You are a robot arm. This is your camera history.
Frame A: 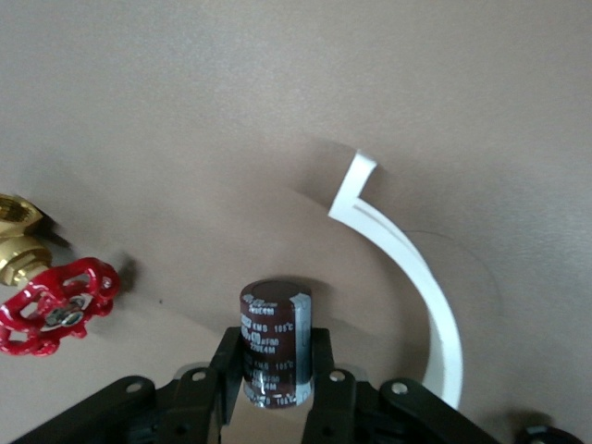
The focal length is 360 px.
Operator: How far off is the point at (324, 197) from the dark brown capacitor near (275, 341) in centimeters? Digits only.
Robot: 6.4
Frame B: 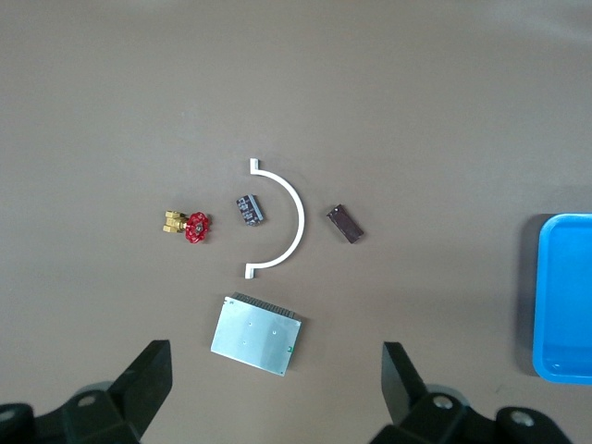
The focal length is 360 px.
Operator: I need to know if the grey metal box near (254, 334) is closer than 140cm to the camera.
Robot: yep
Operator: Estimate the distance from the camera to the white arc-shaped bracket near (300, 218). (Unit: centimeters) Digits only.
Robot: 57.9
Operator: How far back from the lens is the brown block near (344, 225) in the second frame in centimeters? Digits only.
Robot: 57.0
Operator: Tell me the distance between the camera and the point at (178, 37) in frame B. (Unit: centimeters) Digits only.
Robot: 59.9
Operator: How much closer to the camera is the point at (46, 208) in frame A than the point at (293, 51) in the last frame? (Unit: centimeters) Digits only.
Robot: 40.6
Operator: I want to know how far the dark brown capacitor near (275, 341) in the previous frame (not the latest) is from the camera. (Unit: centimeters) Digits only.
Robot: 14.0
